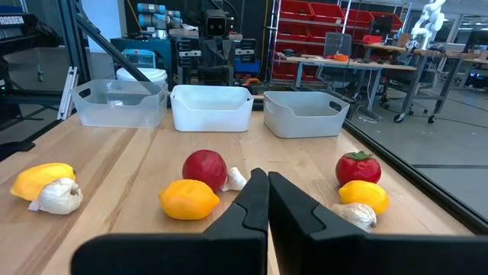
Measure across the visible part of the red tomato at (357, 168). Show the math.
Physical size ≈ 6.8 cm
Edge pixels: (336, 170), (379, 166)
Apparent size = √((379 - 336)² + (170 - 166)²) = 43 px
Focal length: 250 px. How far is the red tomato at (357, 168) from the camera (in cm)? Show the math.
Distance = focal length × physical size / apparent size = 250 × 6.8 / 43 = 39.5 cm
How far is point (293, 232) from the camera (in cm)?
6.9
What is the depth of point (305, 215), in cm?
6.8
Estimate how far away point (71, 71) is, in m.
0.636
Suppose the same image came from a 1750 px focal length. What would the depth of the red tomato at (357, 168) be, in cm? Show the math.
Distance = focal length × physical size / apparent size = 1750 × 6.8 / 43 = 276.7 cm
